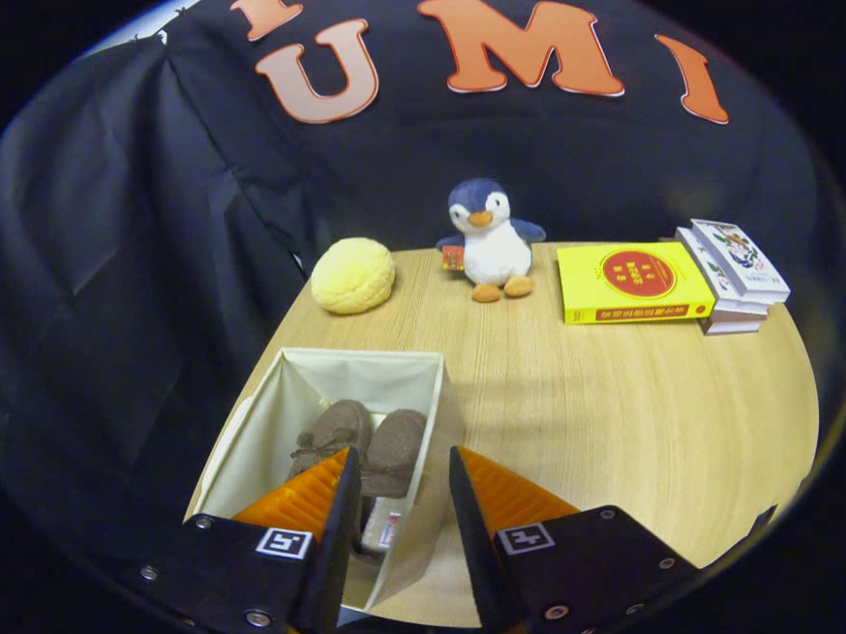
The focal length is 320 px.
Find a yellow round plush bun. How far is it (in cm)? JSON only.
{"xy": [352, 274], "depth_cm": 54.0}
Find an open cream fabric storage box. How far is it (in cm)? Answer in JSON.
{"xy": [366, 362], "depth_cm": 31.2}
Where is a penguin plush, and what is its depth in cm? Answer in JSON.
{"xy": [491, 238], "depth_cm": 49.2}
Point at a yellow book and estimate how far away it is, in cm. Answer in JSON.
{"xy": [631, 283], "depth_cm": 42.1}
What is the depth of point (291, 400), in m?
0.358
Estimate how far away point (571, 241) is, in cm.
67.1
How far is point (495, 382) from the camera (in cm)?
43.3
